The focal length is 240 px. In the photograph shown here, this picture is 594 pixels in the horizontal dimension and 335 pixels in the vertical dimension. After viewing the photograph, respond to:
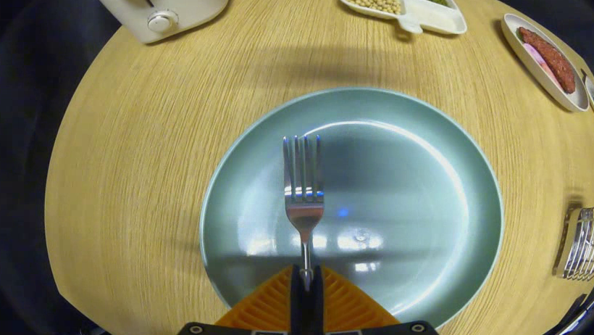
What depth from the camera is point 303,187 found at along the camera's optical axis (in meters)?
0.155

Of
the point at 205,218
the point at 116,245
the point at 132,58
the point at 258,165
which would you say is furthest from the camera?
the point at 132,58

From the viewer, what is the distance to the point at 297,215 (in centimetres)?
14.9

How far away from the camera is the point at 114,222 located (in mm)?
196

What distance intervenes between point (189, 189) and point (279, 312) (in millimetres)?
146

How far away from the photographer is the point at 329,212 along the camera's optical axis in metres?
0.167

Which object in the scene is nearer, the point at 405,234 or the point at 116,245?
the point at 405,234

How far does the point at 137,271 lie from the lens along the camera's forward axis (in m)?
0.183

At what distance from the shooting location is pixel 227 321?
0.251 ft

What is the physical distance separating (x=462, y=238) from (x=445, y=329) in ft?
0.365

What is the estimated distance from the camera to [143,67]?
238 millimetres

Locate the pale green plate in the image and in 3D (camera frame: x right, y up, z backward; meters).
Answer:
(432, 142), at (0.104, 0.023, -0.161)

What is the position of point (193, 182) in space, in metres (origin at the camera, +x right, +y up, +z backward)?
(-0.090, -0.014, -0.194)

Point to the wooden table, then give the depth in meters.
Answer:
(143, 142), 0.210 meters

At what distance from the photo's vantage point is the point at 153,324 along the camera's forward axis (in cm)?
16.9

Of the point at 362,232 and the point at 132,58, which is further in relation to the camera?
the point at 132,58

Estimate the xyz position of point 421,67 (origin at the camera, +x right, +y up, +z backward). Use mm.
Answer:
(125, 118, -197)

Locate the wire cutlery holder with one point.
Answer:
(592, 241)

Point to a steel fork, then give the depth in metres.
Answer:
(303, 182), 0.156 metres

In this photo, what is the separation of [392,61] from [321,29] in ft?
0.294

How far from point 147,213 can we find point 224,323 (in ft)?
0.548
